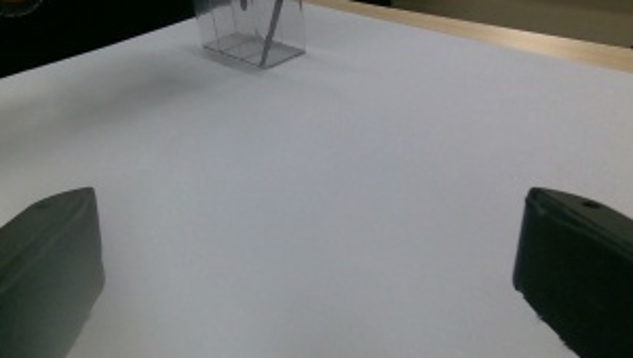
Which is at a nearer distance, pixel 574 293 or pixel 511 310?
pixel 574 293

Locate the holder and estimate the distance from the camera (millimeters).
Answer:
(250, 13), 441 millimeters

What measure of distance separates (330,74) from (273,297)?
0.270m

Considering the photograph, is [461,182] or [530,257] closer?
[530,257]

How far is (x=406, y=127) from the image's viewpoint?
0.351 meters

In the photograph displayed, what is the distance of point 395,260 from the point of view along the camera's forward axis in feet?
0.796

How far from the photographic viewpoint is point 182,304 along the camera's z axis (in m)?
0.227

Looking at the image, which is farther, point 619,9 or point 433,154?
point 619,9

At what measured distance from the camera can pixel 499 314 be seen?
0.211m

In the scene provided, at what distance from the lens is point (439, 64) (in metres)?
0.437

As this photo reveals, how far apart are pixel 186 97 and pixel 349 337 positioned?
30.1 cm

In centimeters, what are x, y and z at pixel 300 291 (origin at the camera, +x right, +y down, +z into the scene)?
(-0.8, 5.6, 22.9)

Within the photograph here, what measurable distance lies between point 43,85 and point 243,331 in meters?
0.438

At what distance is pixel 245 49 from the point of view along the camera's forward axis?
475 millimetres

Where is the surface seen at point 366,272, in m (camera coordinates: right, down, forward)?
(0.024, 0.048, 0.237)

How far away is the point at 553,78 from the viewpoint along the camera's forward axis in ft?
1.289

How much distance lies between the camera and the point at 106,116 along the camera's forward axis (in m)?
0.411

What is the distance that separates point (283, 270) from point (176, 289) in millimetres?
57
